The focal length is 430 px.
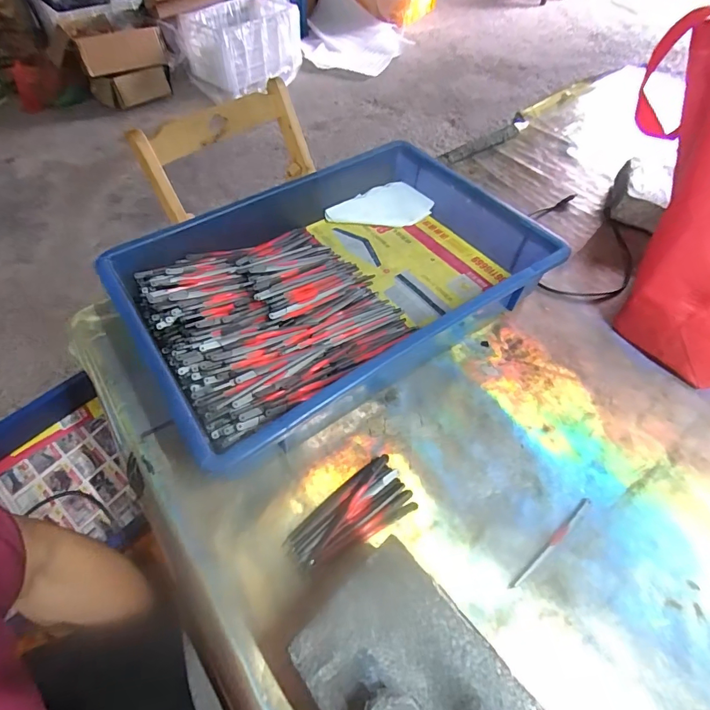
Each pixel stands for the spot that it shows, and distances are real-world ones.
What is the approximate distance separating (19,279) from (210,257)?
4.069 feet

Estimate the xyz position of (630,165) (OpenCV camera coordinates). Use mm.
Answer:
(395, -276, 632)

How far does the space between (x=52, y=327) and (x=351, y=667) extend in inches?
51.77

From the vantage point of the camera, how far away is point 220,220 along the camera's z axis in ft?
1.612

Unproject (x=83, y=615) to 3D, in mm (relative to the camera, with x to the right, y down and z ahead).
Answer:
(-269, 256, 422)

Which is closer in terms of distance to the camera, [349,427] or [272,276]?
[349,427]

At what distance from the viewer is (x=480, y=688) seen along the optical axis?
0.263m

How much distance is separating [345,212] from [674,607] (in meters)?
0.520

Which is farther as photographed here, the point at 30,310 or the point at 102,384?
the point at 30,310

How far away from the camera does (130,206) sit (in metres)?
1.491

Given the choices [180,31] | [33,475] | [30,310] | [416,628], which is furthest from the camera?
[180,31]

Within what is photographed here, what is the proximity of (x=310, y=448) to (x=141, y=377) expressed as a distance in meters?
0.189

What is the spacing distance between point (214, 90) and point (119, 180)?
0.885 metres

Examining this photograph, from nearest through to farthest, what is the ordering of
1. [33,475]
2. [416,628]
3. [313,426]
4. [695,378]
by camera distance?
[416,628]
[313,426]
[695,378]
[33,475]

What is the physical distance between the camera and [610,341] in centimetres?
49.7

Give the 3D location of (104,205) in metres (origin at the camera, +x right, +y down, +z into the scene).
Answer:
(-0.944, -0.565, 1.537)

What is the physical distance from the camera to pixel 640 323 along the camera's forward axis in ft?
1.567

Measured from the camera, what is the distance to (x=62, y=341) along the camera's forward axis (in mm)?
1181

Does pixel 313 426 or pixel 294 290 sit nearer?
pixel 313 426

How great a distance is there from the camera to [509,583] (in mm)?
348

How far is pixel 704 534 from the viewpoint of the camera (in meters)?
0.374

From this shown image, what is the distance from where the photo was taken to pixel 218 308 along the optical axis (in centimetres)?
43.0

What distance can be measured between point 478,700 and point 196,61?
2.618 meters
